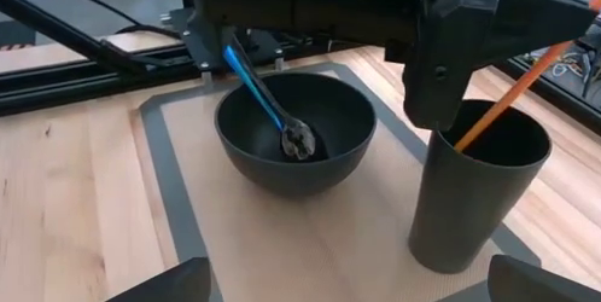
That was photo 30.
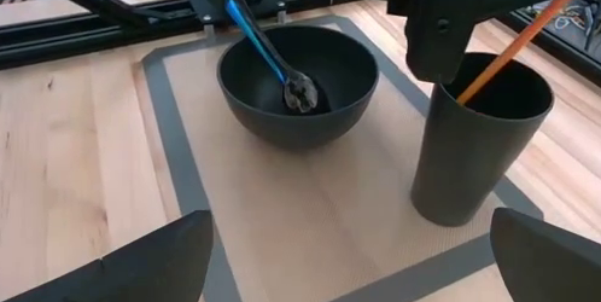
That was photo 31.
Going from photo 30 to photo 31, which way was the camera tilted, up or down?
down
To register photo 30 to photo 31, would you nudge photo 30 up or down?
up
